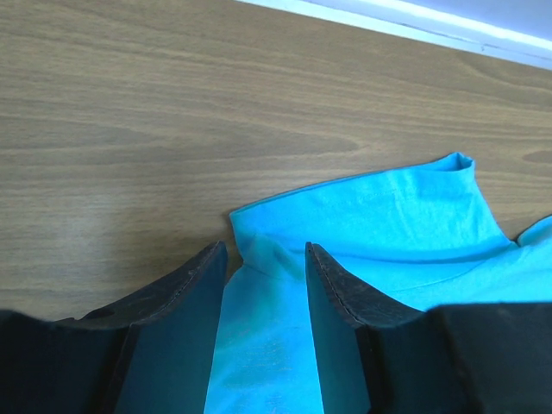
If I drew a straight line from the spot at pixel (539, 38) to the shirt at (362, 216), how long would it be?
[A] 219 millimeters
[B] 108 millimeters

A

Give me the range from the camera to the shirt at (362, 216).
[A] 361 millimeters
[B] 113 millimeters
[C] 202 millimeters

C

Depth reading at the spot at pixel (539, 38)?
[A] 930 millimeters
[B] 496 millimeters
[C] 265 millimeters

C

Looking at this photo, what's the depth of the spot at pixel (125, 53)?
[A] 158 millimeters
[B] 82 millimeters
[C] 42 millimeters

A

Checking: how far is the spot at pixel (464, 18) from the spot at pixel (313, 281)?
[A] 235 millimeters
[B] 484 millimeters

A

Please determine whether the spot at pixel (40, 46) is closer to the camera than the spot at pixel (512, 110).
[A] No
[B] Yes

B

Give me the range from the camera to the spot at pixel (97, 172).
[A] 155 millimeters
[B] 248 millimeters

A

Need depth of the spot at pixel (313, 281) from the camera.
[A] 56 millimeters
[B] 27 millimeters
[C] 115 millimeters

C

